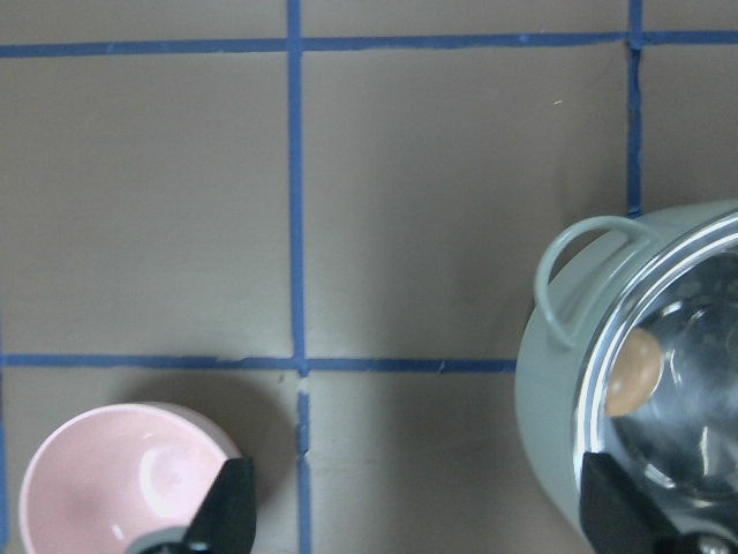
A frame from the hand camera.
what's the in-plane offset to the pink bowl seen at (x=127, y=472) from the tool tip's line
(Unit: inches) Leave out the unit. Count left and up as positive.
[+7.7, -4.4]

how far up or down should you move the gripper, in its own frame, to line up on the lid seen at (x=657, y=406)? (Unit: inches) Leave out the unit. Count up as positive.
-1.8

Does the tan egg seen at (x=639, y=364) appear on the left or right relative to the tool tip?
right

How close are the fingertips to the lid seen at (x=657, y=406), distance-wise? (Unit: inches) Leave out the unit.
10.1

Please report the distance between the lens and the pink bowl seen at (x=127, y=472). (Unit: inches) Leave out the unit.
15.5

